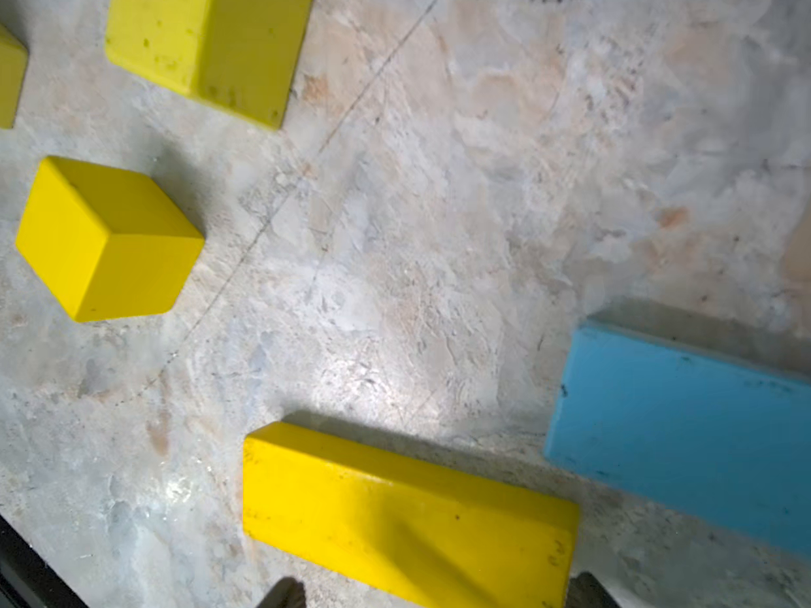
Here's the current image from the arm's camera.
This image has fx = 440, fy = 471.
**Question:** Trading the positions of the blue bar at (791, 462) and the yellow bar at (405, 538), which of them, the blue bar at (791, 462) or the yellow bar at (405, 538), moves to the left?
**Answer:** The blue bar

**Question:** To centre the blue bar at (791, 462) in the frame, would a left or right pan of the camera help?
**Answer:** Right

